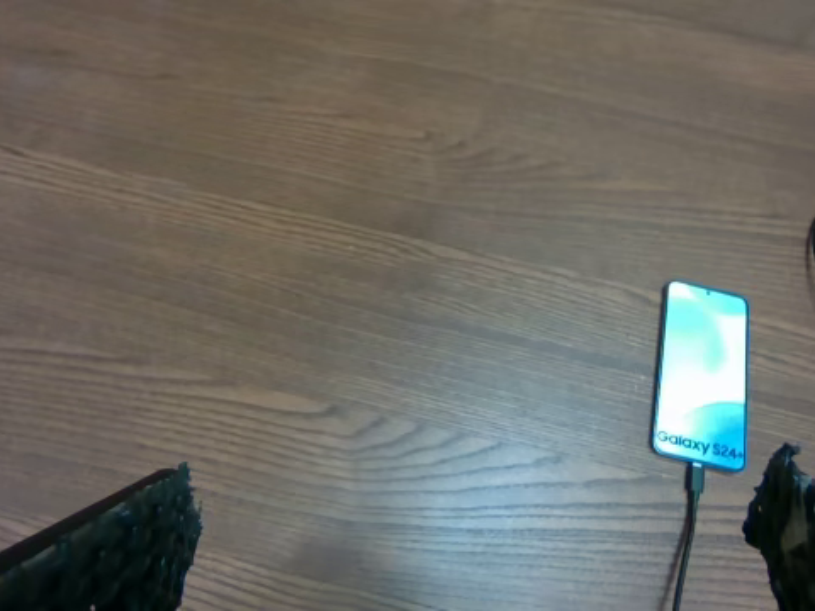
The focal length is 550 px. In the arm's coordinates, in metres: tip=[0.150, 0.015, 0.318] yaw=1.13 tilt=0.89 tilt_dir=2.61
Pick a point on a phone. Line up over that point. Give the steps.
Phone: pixel (702, 375)
Where the gripper would land: (400, 541)
Offset right in the picture ≈ 0.244 m
Offset up in the picture ≈ 0.132 m
Picture right, in the arm's axes = (cos(yaw), sin(yaw)) = (cos(1.13), sin(1.13)) = (0.427, 0.904)
Picture up, in the arm's axes = (-sin(yaw), cos(yaw)) = (-0.904, 0.427)
Move = offset right × picture right + offset up × picture up = 0.244 × (0.427, 0.904) + 0.132 × (-0.904, 0.427) = (-0.015, 0.277) m
Goal = tip + move = (0.150, 0.015) + (-0.015, 0.277) = (0.135, 0.292) m
Distance to move = √((-0.015)² + 0.277²) = 0.277 m
Lined up before the move (within 0.02 m)? 0.277 ≥ 0.02, so no
